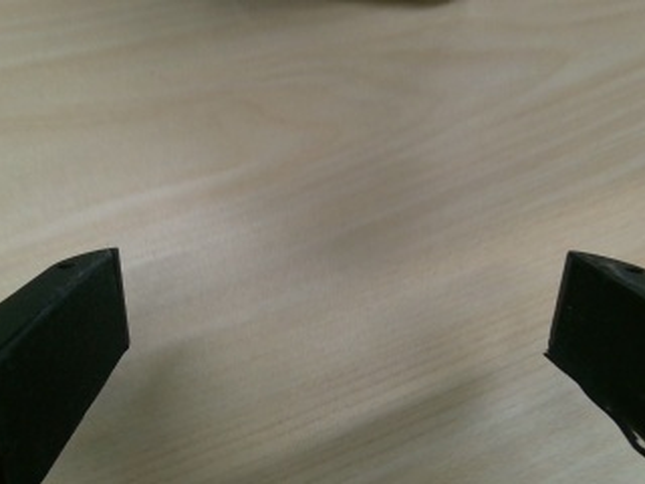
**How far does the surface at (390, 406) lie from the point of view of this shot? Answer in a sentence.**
The scene depth at the surface at (390, 406) is 11.0cm.

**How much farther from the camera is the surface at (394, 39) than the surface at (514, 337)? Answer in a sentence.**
The depth offset of the surface at (394, 39) relative to the surface at (514, 337) is 4.5cm.

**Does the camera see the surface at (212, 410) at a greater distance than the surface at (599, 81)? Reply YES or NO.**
NO.

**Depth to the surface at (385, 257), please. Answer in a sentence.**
The z-distance from the camera to the surface at (385, 257) is 12.7cm.

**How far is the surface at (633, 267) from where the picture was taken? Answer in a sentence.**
Relative to the camera, the surface at (633, 267) sits at a depth of 7.7cm.

